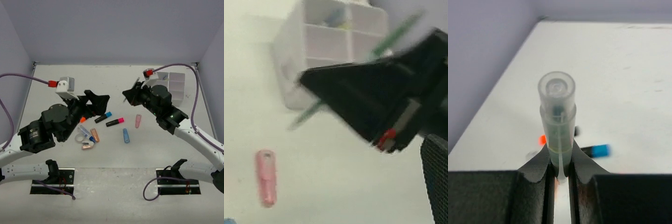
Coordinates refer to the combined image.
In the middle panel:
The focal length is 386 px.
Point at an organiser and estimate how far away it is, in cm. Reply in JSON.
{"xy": [327, 44], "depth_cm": 69.3}
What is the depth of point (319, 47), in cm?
69.2
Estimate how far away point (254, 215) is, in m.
0.54
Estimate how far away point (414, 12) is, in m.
0.94
